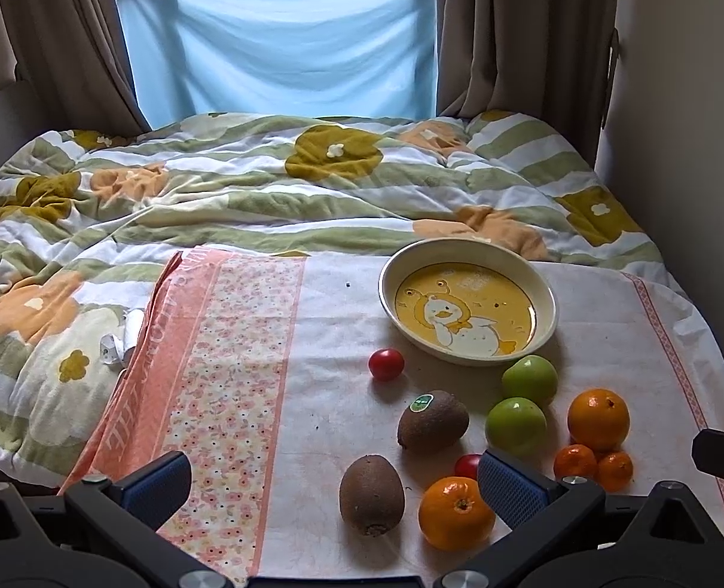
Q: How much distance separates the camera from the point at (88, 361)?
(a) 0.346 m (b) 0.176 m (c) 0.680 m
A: (c)
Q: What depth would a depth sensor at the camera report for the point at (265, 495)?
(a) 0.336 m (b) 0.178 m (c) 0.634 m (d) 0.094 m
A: (a)
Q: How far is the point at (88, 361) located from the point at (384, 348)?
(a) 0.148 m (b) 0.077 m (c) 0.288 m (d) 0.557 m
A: (d)
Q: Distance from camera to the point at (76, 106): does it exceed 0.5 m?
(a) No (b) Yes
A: (b)
